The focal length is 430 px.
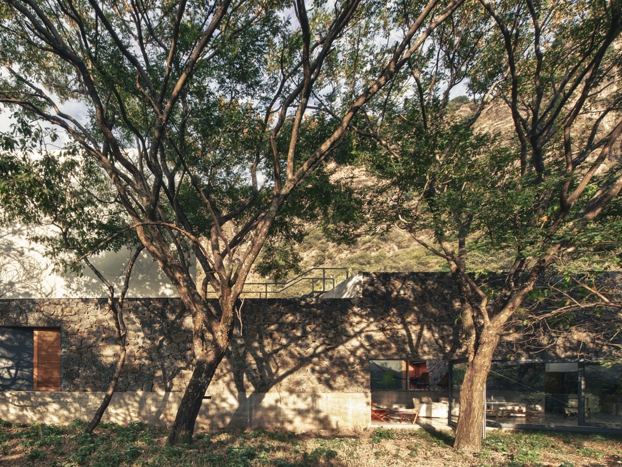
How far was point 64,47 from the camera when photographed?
7951 millimetres

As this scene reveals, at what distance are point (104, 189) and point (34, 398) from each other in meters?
5.74

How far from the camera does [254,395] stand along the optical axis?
1100 centimetres

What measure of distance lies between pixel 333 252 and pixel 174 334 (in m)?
31.4

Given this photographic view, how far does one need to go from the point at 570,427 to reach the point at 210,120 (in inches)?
458

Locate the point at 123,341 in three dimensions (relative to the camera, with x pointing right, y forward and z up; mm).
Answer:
(-4370, 9911, -2515)

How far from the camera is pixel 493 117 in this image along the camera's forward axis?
140 ft

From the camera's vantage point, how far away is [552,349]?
36.6 feet

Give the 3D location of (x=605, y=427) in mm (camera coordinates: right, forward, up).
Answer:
(7397, 10937, -4875)

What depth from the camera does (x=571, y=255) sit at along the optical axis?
759 cm

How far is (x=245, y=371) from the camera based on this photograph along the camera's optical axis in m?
11.1

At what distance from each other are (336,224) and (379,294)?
2194mm

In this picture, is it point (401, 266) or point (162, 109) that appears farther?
point (401, 266)

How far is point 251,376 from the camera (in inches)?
436

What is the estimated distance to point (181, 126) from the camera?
910 centimetres

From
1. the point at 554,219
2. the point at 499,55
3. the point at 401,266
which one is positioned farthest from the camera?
the point at 401,266

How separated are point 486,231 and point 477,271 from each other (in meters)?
2.01

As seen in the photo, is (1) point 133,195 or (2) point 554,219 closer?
(2) point 554,219

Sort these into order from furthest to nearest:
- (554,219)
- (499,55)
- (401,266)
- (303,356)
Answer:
(401,266), (303,356), (499,55), (554,219)

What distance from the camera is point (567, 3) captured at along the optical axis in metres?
8.65

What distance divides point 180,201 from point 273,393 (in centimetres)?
565

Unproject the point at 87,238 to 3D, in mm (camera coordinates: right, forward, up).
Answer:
(-5461, 10339, -133)

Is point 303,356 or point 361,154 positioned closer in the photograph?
point 361,154
